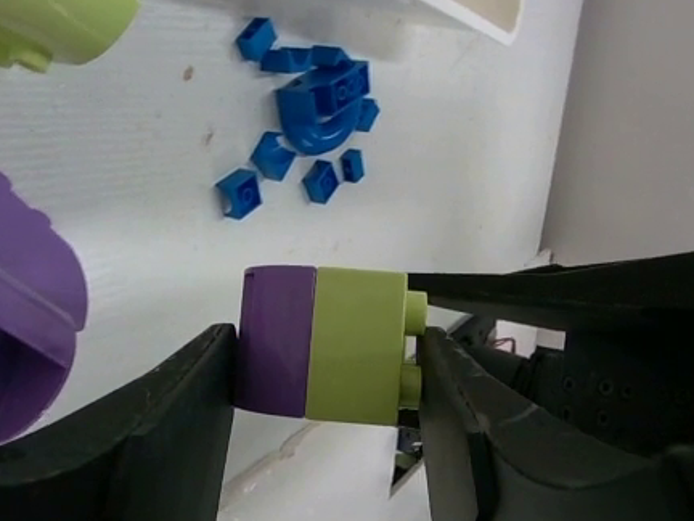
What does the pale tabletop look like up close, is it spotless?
No, the whitish surface has a few small brownish marks on it.
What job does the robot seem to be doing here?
Picking up or handling toy blocks
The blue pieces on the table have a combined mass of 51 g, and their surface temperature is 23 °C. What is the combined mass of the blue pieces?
51 g
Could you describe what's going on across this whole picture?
Black gripper fingers are holding a purple and lime-green toy block above a whitish surface. Several small blue pieces lie grouped together near the top, with a large purple object at the left and a lime-green one in the upper left corner. Part of a white object shows at the top edge, and dark mechanical parts fill the lower right.
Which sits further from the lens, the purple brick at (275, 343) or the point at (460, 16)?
point at (460, 16)
